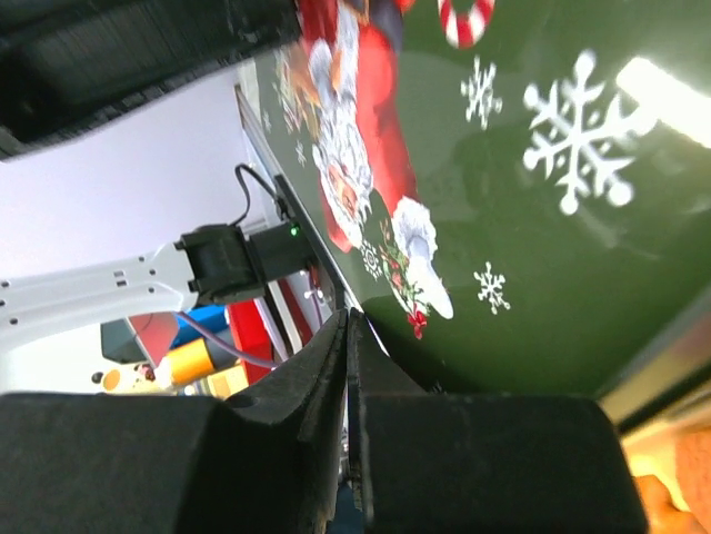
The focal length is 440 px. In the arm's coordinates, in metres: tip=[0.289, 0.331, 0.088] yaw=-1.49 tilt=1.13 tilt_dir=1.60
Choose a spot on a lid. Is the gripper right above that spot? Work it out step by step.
Lid: at (522, 246)
Where the gripper would land: (362, 313)
Offset right in the picture: about 0.051 m
Offset up in the picture: about 0.077 m
Picture right, in the arm's axes = (cos(yaw), sin(yaw)) = (cos(-1.49), sin(-1.49)) = (0.081, -0.997)
Picture up, in the arm's axes = (-sin(yaw), cos(yaw)) = (0.997, 0.081)
Move = offset right * picture right + offset up * picture up = 0.051 * (0.081, -0.997) + 0.077 * (0.997, 0.081) = (0.081, -0.045) m
New position = tip + move = (0.289, 0.331) + (0.081, -0.045) = (0.370, 0.286) m
Length of the move = sqrt(0.081^2 + (-0.045)^2) = 0.093 m
Lined up (within 0.02 m)? 0.093 >= 0.02, so no
